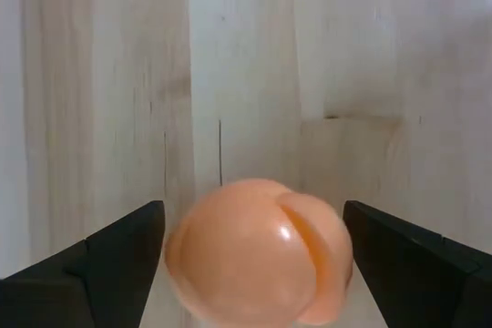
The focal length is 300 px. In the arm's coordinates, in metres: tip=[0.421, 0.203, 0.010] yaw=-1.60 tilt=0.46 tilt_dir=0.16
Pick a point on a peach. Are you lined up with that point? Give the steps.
Peach: at (258, 252)
Where the gripper would land: (264, 213)
Gap right in the image ≈ -0.002 m
Gap up in the image ≈ -0.008 m
Image right, in the arm's axes = (cos(yaw), sin(yaw)) = (cos(-1.60), sin(-1.60)) = (-0.029, -1.000)
Image up, in the arm's axes = (-sin(yaw), cos(yaw)) = (1.000, -0.029)
Move = gap right * image right + gap up * image up = -0.002 * (-0.029, -1.000) + (-0.008) * (1.000, -0.029) = (-0.008, 0.002) m
New position = tip + move = (0.421, 0.203) + (-0.008, 0.002) = (0.413, 0.205) m
Distance to move = sqrt((-0.008)^2 + 0.002^2) = 0.008 m
Lined up (within 0.02 m)? 0.008 < 0.02, so yes
